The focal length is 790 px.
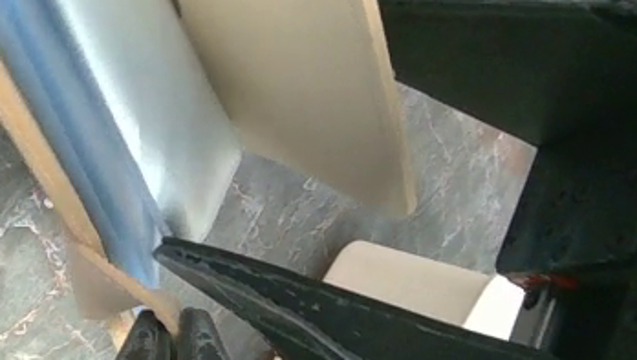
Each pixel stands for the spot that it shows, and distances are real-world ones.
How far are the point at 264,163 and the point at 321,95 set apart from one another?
0.321 feet

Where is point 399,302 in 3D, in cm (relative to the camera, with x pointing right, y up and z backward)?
(2.7, -4.2, -27.9)

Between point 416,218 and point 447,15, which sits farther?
point 416,218

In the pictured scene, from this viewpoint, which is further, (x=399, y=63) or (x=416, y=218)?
(x=416, y=218)

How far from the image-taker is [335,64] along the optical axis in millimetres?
153

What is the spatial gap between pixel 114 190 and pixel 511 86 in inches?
4.01

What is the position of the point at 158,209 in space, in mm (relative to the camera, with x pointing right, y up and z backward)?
(-32, -6, -154)

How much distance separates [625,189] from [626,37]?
3.2 centimetres

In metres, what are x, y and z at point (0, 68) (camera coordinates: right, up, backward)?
(-0.044, 0.016, -0.105)

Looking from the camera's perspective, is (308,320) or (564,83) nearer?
(308,320)

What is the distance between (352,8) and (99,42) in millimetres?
44

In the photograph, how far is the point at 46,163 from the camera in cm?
11.9

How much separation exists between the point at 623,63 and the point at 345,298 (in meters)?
0.075

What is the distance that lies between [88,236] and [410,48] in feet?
0.309

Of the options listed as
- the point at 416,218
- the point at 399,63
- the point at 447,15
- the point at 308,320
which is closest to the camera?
the point at 308,320

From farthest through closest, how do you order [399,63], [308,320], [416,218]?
1. [416,218]
2. [399,63]
3. [308,320]

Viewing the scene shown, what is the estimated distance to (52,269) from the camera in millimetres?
202

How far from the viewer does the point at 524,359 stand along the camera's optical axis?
0.439 feet

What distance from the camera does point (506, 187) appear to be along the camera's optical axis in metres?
0.410

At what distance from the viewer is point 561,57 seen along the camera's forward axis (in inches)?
7.01

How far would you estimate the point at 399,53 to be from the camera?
19.7 centimetres

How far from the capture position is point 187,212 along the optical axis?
16.9 centimetres

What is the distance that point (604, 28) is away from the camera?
0.166 m
